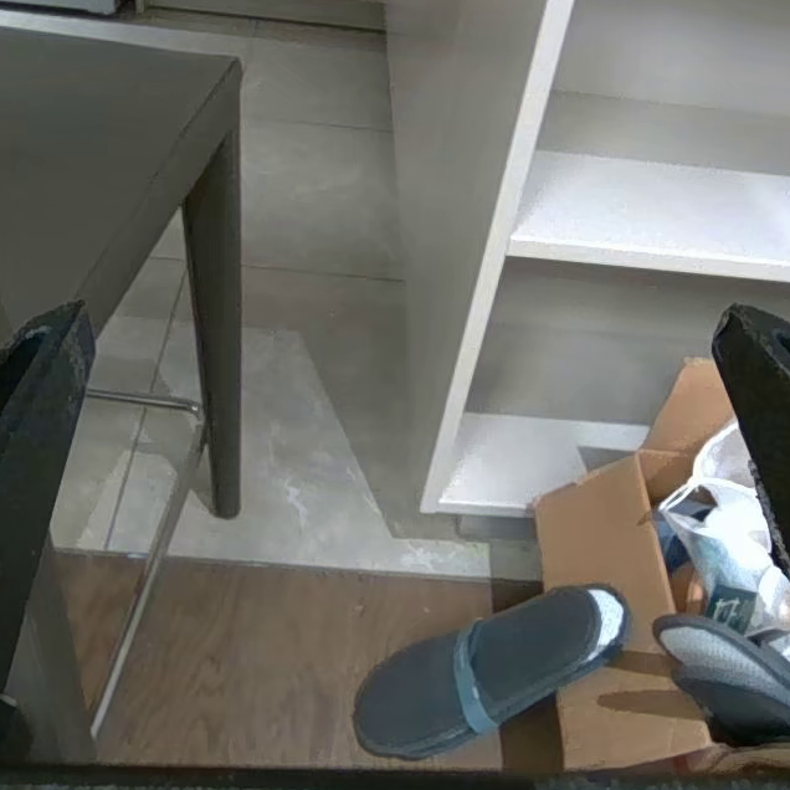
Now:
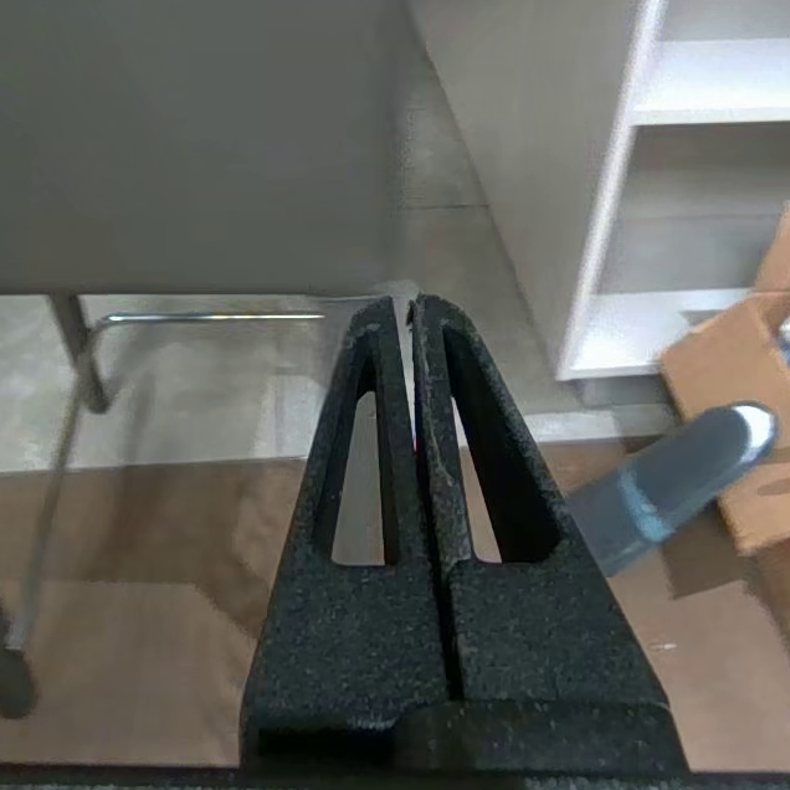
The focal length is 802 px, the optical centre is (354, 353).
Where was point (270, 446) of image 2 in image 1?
[98, 536]
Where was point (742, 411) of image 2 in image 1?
[598, 597]
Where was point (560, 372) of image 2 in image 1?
[424, 504]
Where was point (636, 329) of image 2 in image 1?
[519, 464]
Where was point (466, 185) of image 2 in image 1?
[399, 256]
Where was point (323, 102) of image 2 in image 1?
out of view
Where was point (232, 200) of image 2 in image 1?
out of view
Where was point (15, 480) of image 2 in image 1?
out of view
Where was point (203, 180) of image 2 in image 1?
out of view
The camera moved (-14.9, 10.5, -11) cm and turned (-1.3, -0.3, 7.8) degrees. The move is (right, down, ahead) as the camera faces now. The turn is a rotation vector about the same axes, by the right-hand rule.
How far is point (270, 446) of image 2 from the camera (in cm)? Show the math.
Match in image 1: (98, 536)
Lens distortion: small
Without the rotation = (98, 536) rotated by (1.3, 0.3, -7.8) degrees = (130, 549)
Shift in x = 130 - 270 = -140 px
Pixels from centre = 130 - 354 = -224 px
Depth = (focal length * move right - pixels from centre * move ahead) / shift = (802 * (-14.9) - (-224) * (-11)) / (-140) = (-11949.8 - 2464) / (-140) = -14413.8 / (-140) = 103.0 cm
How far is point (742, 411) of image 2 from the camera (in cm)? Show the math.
Match in image 1: (598, 597)
Lens distortion: small
Without the rotation = (598, 597) rotated by (1.3, 0.3, -7.8) degrees = (631, 542)
Shift in y = 542 - 411 = 131 px
Pixels from centre = 542 - 353 = 189 px
Depth = (focal length * move down - pixels from centre * move ahead) / shift = (802 * 10.5 - 189 * (-11)) / 131 = (8421 - (-2079)) / 131 = 10500 / 131 = 80.2 cm
